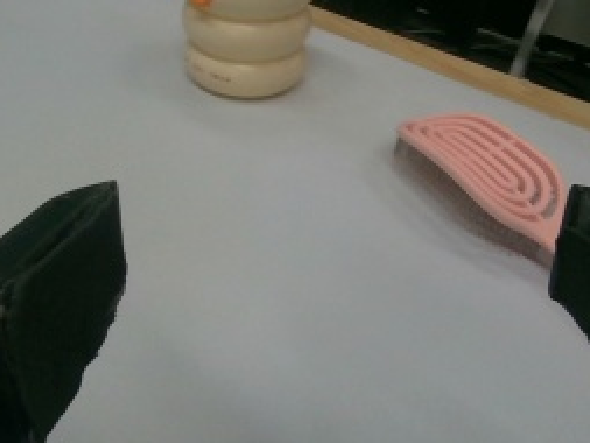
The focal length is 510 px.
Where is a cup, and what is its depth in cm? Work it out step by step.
Position in the image: (250, 19)
Edge pixels: (183, 19), (311, 19)
Size in the image = 311 − 183 = 128 px
Actual size ≈ 9.8 cm
Depth = focal length × actual size ÷ size in the image = 510 × 9.8 ÷ 128 = 39.0 cm
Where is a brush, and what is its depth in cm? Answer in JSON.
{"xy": [493, 176], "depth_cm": 30.2}
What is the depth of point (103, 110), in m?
0.379
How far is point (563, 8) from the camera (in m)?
1.554
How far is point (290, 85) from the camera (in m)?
0.412
